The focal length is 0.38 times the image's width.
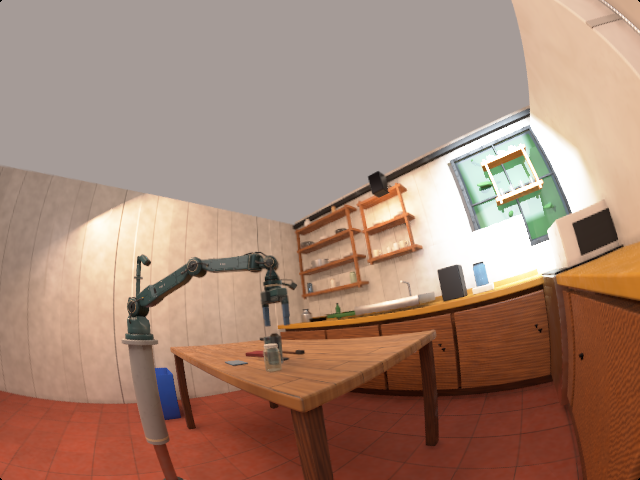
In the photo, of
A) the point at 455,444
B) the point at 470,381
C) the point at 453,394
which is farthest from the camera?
the point at 453,394

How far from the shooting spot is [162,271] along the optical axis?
2.581 m

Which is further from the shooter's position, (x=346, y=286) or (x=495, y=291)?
(x=346, y=286)

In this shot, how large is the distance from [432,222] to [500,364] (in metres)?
1.808

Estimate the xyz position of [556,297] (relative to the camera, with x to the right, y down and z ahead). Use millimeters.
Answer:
(1360, 331, 872)

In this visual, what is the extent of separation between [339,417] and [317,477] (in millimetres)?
1567

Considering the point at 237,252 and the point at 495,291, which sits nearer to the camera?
the point at 495,291

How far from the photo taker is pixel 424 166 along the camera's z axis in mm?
2826

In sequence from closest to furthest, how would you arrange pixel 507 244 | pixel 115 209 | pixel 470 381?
pixel 470 381
pixel 507 244
pixel 115 209

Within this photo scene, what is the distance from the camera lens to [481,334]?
1492mm

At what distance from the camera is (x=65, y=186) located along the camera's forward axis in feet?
5.746

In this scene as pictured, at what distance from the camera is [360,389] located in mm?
2303

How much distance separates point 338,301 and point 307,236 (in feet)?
4.350

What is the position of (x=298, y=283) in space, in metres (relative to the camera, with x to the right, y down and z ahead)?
(-0.378, 0.765, 4.168)

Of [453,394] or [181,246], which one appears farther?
[181,246]

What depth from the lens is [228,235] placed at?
3463 mm

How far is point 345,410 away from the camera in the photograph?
1.874 meters

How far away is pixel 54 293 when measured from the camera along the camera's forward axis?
1.437 m

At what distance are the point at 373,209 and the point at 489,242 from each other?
166.5 centimetres

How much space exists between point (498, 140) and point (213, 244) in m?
4.004

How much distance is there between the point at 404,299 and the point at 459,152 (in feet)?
6.318

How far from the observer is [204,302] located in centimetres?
287.7

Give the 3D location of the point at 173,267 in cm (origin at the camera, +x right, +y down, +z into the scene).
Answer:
(-190.2, 35.7, 270.7)
